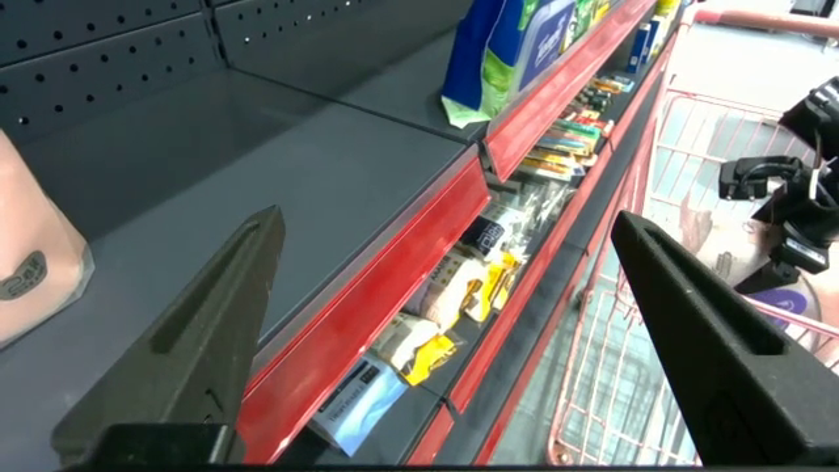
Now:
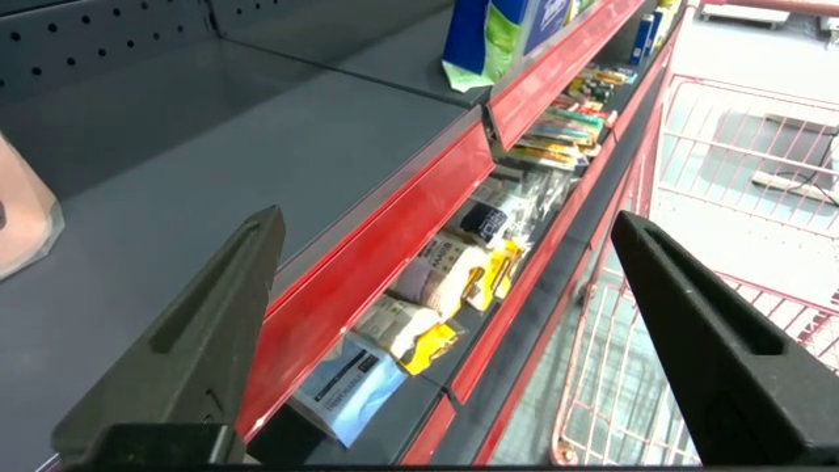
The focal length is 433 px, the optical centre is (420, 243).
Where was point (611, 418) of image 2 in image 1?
[606, 422]
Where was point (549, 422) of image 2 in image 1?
[546, 425]
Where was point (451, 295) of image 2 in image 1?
[450, 307]
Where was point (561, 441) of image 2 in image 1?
[557, 444]
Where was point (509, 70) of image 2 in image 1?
[505, 106]
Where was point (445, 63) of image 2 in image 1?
[444, 98]
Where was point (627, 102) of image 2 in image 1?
[623, 111]
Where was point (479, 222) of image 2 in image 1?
[477, 235]
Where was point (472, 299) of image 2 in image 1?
[470, 310]
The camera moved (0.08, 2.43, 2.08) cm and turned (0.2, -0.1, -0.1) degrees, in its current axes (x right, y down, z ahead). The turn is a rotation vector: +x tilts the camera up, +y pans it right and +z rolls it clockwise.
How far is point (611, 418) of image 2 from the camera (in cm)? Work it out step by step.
In image 1: (606, 422)
Lens distortion: small
Corrected for the turn = (606, 422) rotated by (-0.2, 0.1, 0.1) degrees = (607, 424)
Shift in y = 424 − 418 = 6 px, too small to triangulate
Depth ≈ 106.1 cm
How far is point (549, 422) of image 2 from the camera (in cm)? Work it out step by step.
In image 1: (546, 425)
Lens distortion: small
Corrected for the turn = (546, 425) rotated by (-0.2, 0.1, 0.1) degrees = (547, 427)
Shift in y = 427 − 422 = 5 px, too small to triangulate
Depth ≈ 107.6 cm
